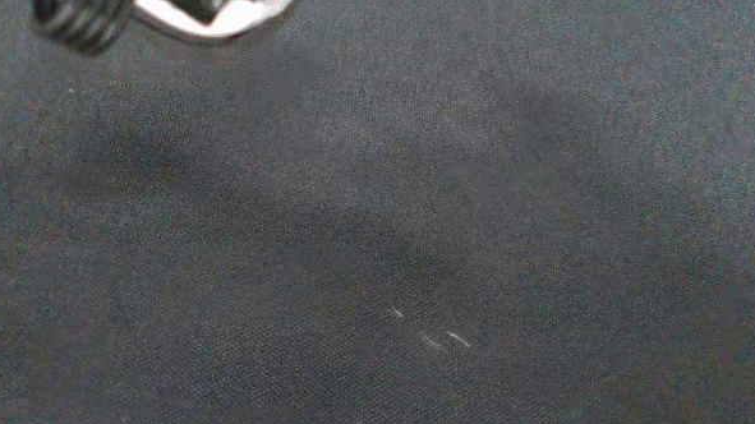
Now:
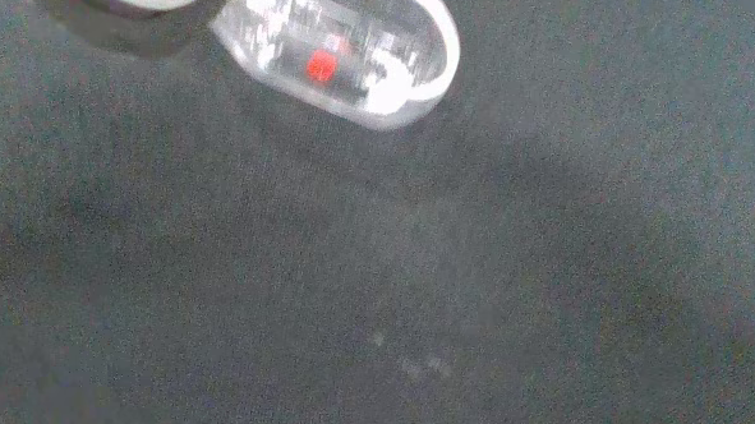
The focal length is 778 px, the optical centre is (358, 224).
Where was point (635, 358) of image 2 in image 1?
[649, 320]
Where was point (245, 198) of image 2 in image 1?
[257, 169]
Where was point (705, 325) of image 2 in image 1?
[715, 284]
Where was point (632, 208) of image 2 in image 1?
[643, 169]
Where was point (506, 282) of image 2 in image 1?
[523, 249]
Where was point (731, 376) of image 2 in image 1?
[740, 334]
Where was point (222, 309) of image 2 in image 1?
[242, 286]
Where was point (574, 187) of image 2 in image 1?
[586, 148]
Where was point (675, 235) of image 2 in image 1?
[685, 195]
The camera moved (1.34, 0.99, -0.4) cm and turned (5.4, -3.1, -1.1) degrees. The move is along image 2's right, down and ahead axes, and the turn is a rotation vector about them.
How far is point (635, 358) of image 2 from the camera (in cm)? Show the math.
In image 1: (649, 320)
Lens distortion: small
With the camera's turn undone = (649, 320) rotated by (-5.4, 3.1, 1.1) degrees = (701, 405)
Disparity in x = 701 - 635 = 66 px
Pixels from centre = 701 - 358 = 343 px
Depth = (focal length * move right - pixels from centre * move ahead) / disparity = (778 * 1.34 - 343 * (-0.4)) / 66 = (1042.52 - (-137.2)) / 66 = 1179.72 / 66 = 17.9 cm
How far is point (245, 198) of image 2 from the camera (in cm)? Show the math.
In image 1: (257, 169)
Lens distortion: small
With the camera's turn undone = (257, 169) rotated by (-5.4, 3.1, 1.1) degrees = (300, 241)
Disparity in x = 300 - 245 = 55 px
Pixels from centre = 300 - 358 = -58 px
Depth = (focal length * move right - pixels from centre * move ahead) / disparity = (778 * 1.34 - (-58) * (-0.4)) / 55 = (1042.52 - 23.2) / 55 = 1019.32 / 55 = 18.5 cm
